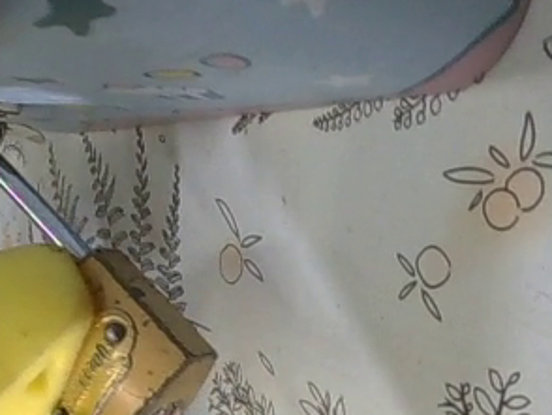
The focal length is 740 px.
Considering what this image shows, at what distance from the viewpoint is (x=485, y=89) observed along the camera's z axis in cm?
9.3

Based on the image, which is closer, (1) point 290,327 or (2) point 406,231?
(2) point 406,231

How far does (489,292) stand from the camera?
91 millimetres

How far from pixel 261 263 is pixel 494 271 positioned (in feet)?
0.168

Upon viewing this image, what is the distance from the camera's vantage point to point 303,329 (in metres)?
0.122

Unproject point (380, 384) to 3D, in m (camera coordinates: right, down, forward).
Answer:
(0.015, 0.026, 0.106)

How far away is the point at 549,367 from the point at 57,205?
7.22 inches

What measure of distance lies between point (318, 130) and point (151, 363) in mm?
45

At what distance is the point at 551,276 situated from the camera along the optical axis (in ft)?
0.277

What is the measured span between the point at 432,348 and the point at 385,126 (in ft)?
0.103

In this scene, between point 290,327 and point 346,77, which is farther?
point 290,327

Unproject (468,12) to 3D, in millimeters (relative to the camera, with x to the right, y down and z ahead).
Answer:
(20, -21, 85)

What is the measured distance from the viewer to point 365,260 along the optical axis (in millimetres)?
110

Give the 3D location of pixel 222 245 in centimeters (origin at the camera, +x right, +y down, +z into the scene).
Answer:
(-1.1, 0.8, 14.5)

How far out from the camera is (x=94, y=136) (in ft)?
0.673

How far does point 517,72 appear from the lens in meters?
0.089

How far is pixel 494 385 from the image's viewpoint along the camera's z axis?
0.090m

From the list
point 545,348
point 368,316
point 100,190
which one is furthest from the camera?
point 100,190

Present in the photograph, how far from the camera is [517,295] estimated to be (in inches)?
3.45

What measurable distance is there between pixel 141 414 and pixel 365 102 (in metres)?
0.056

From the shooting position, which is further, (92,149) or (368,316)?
(92,149)

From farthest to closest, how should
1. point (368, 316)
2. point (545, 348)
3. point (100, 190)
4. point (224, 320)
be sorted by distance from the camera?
point (100, 190), point (224, 320), point (368, 316), point (545, 348)
